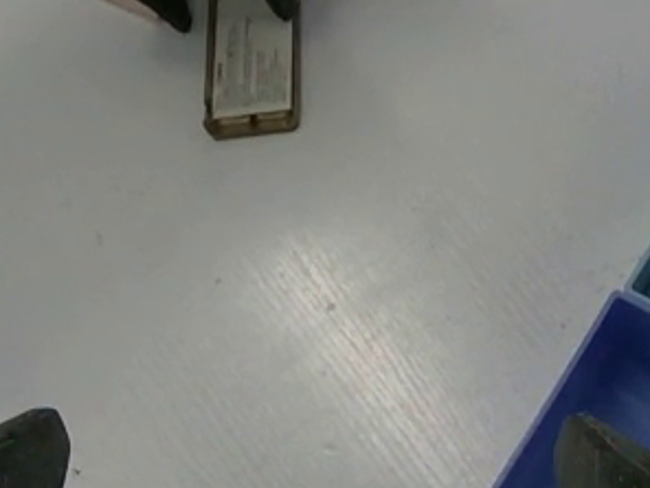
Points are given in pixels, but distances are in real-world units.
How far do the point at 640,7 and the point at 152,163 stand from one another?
0.274 meters

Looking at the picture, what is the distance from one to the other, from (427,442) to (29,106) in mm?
314

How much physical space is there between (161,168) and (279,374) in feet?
0.465

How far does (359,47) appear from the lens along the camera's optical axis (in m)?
0.487

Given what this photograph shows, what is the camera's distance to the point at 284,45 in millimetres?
485

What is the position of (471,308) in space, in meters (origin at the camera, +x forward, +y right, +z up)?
(0.416, 0.071, -0.032)

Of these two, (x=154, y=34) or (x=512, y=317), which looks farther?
(x=154, y=34)

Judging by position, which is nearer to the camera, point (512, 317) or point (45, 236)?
point (512, 317)

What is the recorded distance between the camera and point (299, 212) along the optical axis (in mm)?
458

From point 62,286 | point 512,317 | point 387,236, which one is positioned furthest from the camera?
point 62,286

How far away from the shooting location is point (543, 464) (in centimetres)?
37.2

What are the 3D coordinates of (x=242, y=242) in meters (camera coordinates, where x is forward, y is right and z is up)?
(0.459, -0.043, 0.000)

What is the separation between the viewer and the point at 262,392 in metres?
0.425

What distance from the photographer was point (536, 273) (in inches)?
16.33

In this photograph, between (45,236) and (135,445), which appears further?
(45,236)

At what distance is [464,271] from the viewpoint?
424 millimetres

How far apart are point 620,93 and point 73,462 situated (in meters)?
0.335

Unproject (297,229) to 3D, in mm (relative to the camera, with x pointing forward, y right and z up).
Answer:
(454, -14, 7)

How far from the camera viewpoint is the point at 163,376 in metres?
0.441

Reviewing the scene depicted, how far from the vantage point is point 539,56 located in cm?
45.8

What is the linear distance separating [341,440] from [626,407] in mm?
132

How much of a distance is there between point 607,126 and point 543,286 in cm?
9.0

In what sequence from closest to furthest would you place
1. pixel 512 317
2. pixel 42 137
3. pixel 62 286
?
pixel 512 317, pixel 62 286, pixel 42 137
